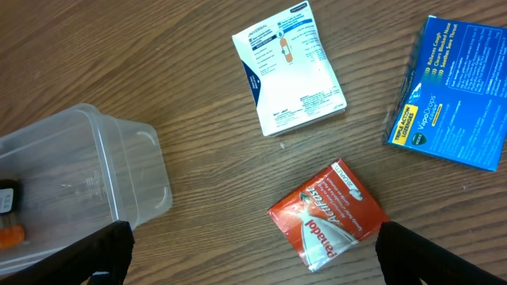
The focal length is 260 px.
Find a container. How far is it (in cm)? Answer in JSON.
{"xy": [83, 159], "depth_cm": 35.7}
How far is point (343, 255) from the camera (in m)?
0.26
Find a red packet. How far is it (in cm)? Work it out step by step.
Position in the image: (328, 214)
Opposite edges: (291, 243), (365, 190)
Size in pixels = √((365 - 291)² + (243 - 190)²) = 91 px
Physical size ≈ 8.3 cm
Distance = focal length × physical size / size in pixels = 260 × 8.3 / 91 = 23.7 cm
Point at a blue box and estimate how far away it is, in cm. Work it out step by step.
Position in the image: (446, 123)
Opposite edges: (439, 156), (475, 24)
Size in pixels = √((475 - 439)² + (156 - 24)²) = 137 px
Physical size ≈ 11.1 cm
Distance = focal length × physical size / size in pixels = 260 × 11.1 / 137 = 21.1 cm
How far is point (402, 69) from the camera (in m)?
0.25
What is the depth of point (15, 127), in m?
0.40
